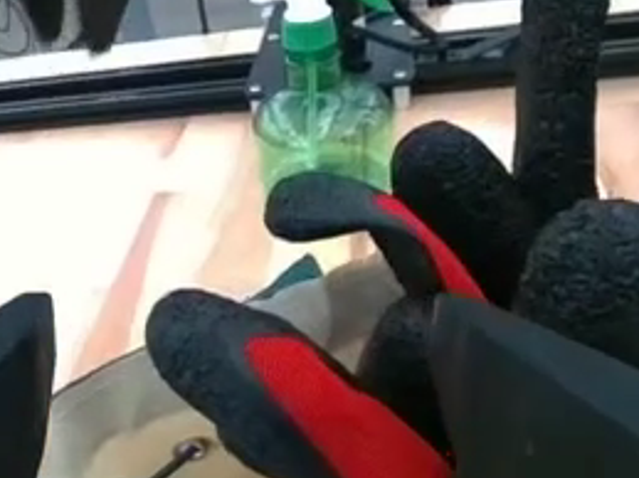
In camera coordinates, the point at (620,168) has a depth of 19.3 inches.
The z-distance from the camera to the point at (87,173) is 22.4 inches.
Of the point at (233,72) and the point at (487,415), the lower depth value goes to the point at (487,415).
Compared with the point at (235,237), the point at (218,129) is farther from the lens by 4.7 inches.
The image puts the point at (368,48) at a depth of 24.5 inches.
From the point at (233,72) to the point at (235,237) it is 9.0 inches.
The estimated distance from the point at (620,168) to the point at (487,415) is 16.7 inches.
